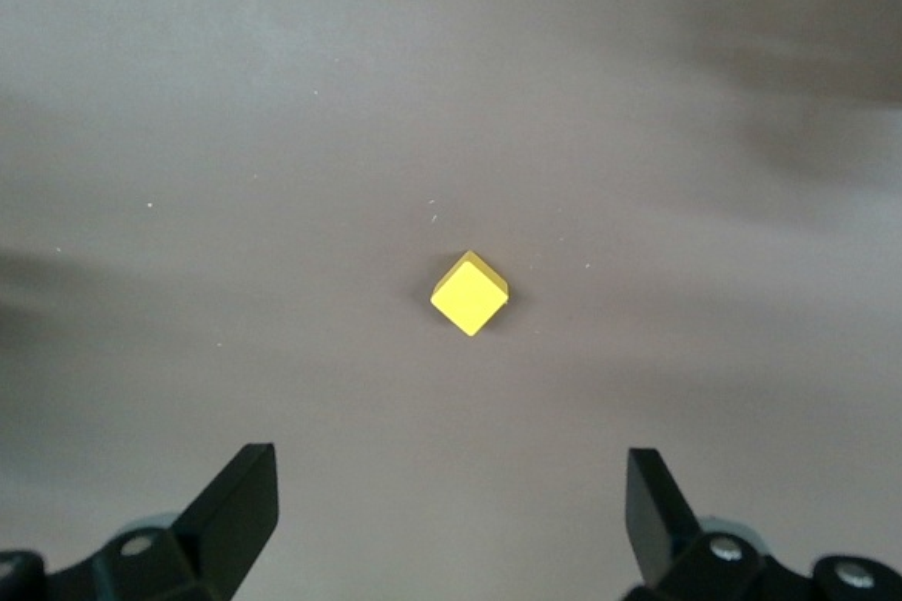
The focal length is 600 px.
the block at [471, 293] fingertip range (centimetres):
34.8
